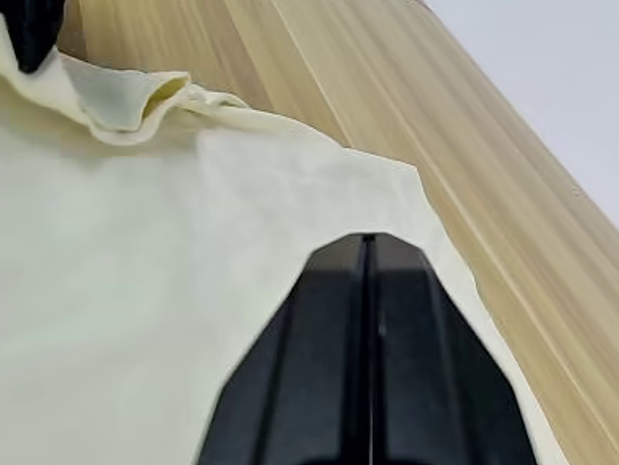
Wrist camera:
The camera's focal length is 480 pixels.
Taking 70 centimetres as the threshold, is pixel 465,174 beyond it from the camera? no
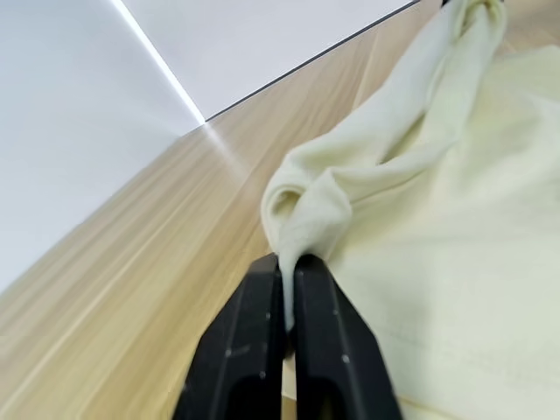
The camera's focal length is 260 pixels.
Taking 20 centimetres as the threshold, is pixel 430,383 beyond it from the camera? no
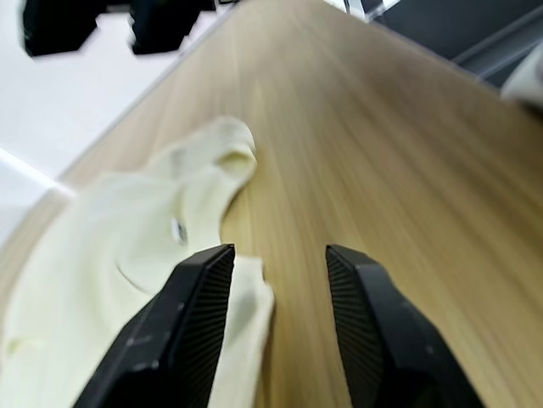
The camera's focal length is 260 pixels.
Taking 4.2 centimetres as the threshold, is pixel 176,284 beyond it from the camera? yes
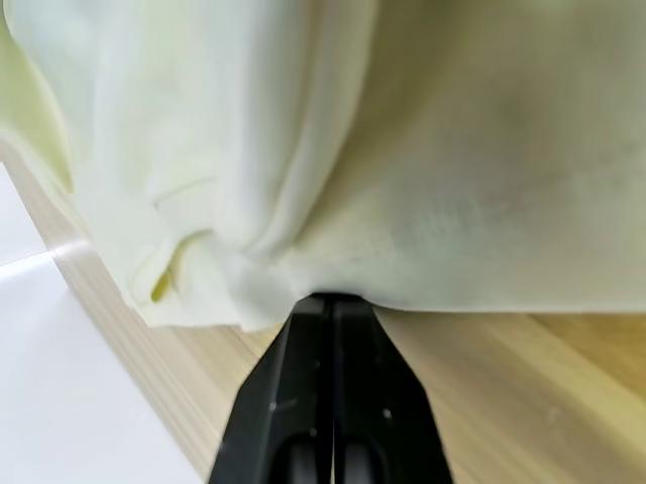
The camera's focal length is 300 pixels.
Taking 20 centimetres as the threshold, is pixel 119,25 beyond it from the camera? no
